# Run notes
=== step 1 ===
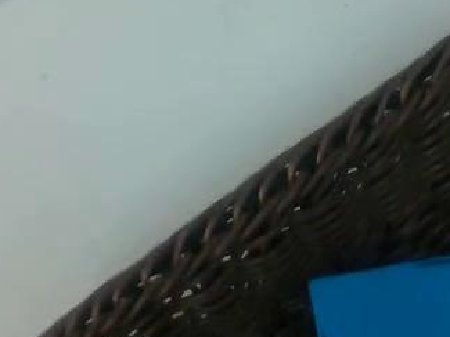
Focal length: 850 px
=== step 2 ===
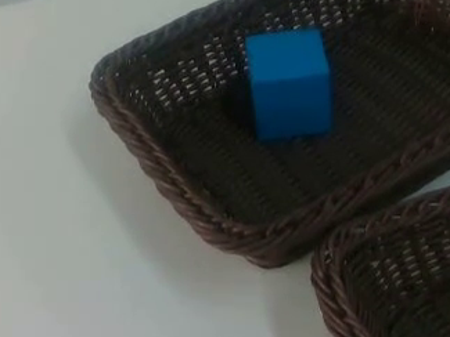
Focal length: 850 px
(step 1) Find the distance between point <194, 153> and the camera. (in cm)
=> 35.7 cm
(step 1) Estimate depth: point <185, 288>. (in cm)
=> 28.0 cm
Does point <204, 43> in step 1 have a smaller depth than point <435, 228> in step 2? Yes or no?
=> yes
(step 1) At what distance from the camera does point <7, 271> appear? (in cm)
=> 35.1 cm
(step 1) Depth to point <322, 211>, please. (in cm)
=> 28.9 cm
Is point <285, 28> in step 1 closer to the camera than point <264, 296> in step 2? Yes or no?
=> yes
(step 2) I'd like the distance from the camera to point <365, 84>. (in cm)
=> 58.8 cm
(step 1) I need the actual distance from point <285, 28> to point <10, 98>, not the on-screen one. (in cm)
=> 12.5 cm
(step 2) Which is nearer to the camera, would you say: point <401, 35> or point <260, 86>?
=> point <260, 86>
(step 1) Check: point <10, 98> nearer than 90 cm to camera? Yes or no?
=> yes
